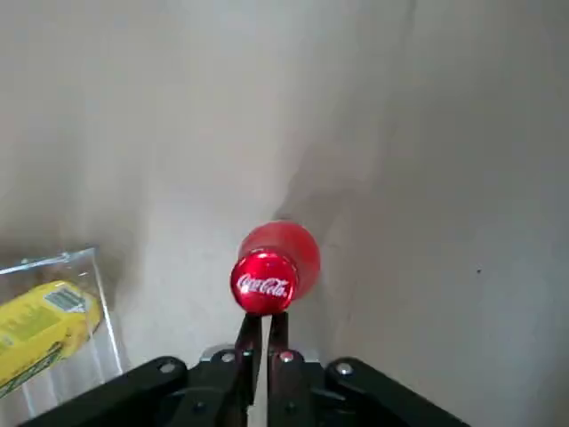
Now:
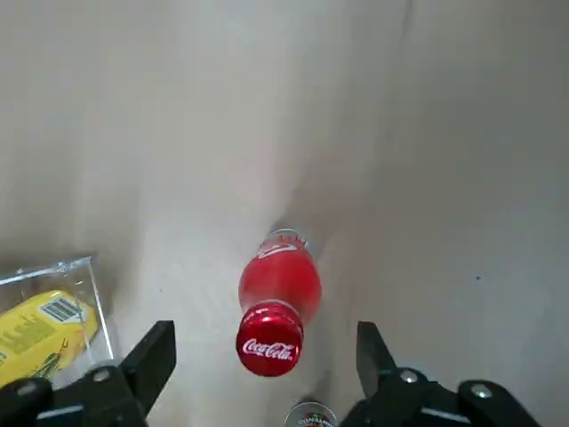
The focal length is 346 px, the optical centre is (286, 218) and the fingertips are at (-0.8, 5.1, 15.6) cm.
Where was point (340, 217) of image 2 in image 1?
[340, 209]
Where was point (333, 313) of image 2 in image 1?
[333, 305]
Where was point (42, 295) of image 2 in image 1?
[46, 285]
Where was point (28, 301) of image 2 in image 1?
[33, 290]
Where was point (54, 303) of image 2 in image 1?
[58, 293]
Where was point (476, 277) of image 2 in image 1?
[476, 271]
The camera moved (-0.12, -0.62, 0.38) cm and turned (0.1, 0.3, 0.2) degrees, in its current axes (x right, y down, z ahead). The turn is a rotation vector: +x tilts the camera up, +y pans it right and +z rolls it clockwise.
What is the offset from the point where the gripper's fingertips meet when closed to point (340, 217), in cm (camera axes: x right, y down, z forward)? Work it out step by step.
In image 1: (340, 209)
Lens distortion: small
With the camera's turn undone = (340, 209) rotated by (-0.1, -0.3, -0.2) degrees = (338, 209)
Shift in y = 209 - 217 = -8 px, too small to triangulate
Estimated depth ≈ 31.7 cm
Right of the camera = (x - centre x) * depth / focal length = (340 - 286) * 31.7 / 346 = 4.9 cm
Down from the camera = (y - centre y) * depth / focal length = (217 - 218) * 31.7 / 346 = -0.1 cm
Offset = (right, down, depth) - fingertips = (4.9, -0.1, 31.7) - (-0.8, 5.1, 15.6) = (5.7, -5.2, 16.1) cm
Is that point where the fingertips would close? no
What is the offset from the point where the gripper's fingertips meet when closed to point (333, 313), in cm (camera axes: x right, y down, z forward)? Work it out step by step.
In image 1: (333, 305)
Lens distortion: small
With the camera's turn undone = (333, 305) rotated by (-0.1, -0.3, -0.2) degrees = (331, 305)
Shift in y = 305 - 313 = -8 px, too small to triangulate
Estimated depth ≈ 32.6 cm
Right of the camera = (x - centre x) * depth / focal length = (333 - 286) * 32.6 / 346 = 4.4 cm
Down from the camera = (y - centre y) * depth / focal length = (313 - 218) * 32.6 / 346 = 9.0 cm
Offset = (right, down, depth) - fingertips = (4.4, 9.0, 32.6) - (-0.8, 5.1, 15.6) = (5.2, 3.9, 17.0) cm
Is that point where the fingertips would close? no
